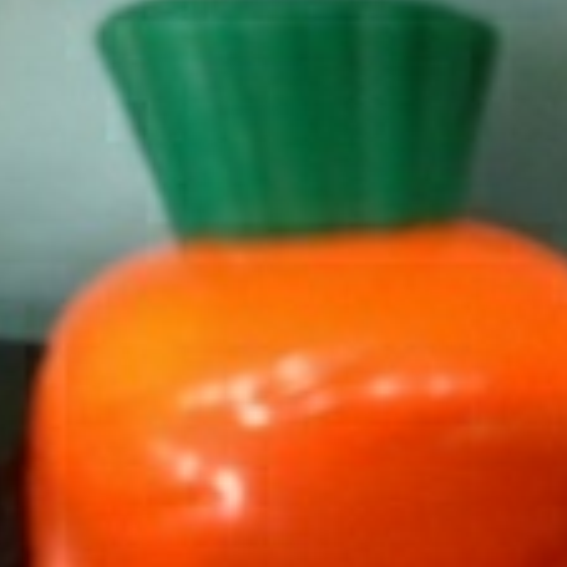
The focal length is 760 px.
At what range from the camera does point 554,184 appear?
0.524ft

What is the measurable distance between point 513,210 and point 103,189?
8.4 centimetres

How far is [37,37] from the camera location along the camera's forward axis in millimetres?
158

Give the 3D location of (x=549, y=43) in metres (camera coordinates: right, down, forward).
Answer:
(0.055, -0.050, 0.161)

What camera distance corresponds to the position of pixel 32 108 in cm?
15.7

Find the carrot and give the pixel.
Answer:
(301, 397)

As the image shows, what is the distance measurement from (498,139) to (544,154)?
0.033 feet

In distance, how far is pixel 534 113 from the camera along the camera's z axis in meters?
0.160

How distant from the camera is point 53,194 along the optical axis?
157 mm

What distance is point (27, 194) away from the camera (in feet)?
0.514

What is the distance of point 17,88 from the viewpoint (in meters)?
0.157

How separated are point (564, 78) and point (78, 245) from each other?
0.346 feet

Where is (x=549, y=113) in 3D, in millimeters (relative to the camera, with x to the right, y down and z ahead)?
(55, -35, 160)

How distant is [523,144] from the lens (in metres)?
0.160
